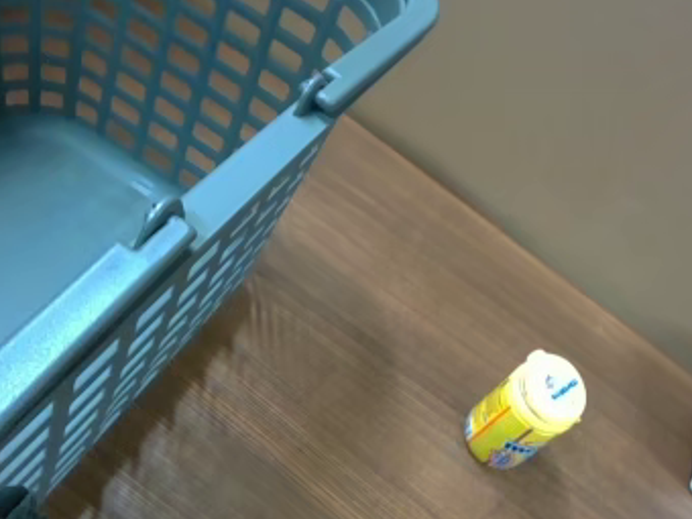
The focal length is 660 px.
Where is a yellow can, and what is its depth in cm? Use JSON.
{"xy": [530, 408], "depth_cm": 46.7}
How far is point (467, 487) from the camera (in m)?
0.511
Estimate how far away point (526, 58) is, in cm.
62.6
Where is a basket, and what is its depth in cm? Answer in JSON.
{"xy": [37, 100], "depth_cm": 51.6}
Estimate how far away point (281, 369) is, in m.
0.511
